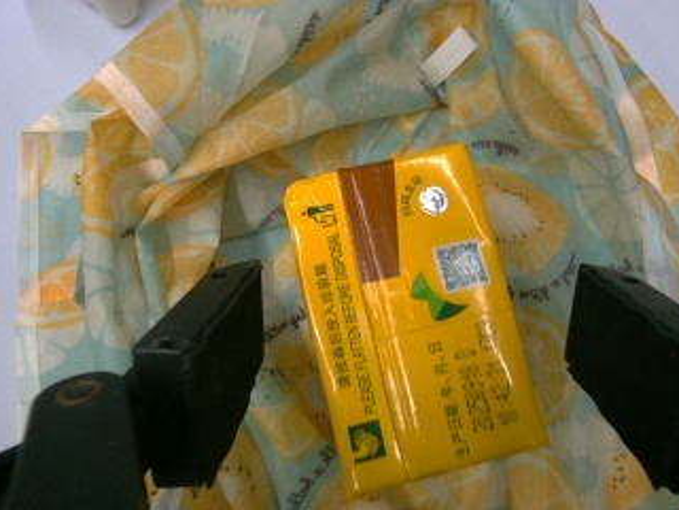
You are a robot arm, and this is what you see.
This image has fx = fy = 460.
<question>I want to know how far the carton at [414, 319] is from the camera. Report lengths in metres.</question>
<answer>0.090 m</answer>
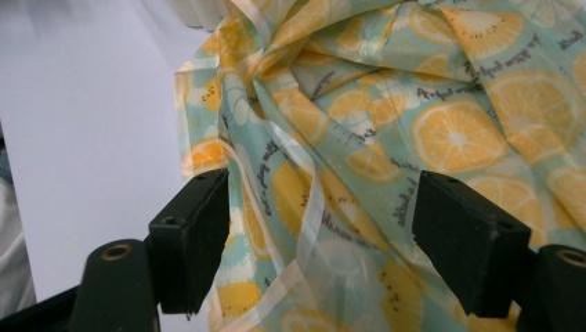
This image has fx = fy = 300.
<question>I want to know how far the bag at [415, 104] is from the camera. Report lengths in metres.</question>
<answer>0.194 m</answer>
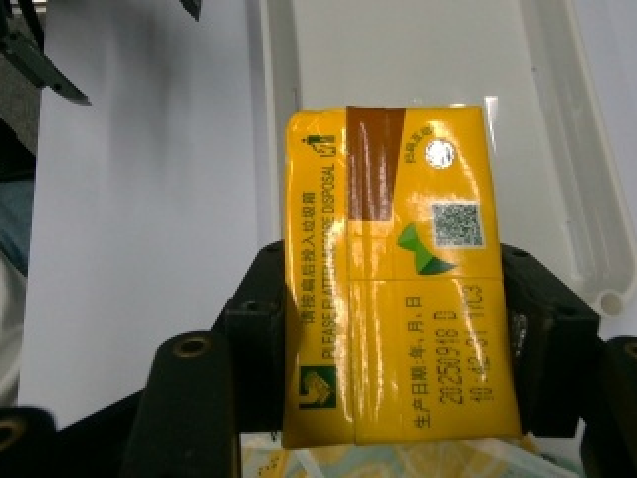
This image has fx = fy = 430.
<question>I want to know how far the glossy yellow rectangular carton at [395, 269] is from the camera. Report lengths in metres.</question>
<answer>0.078 m</answer>
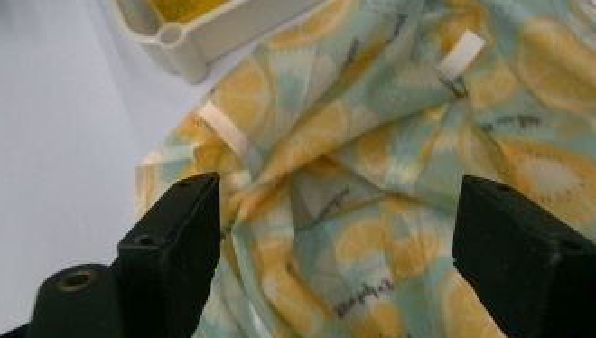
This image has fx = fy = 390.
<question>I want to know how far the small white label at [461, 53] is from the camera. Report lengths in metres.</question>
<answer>0.182 m</answer>
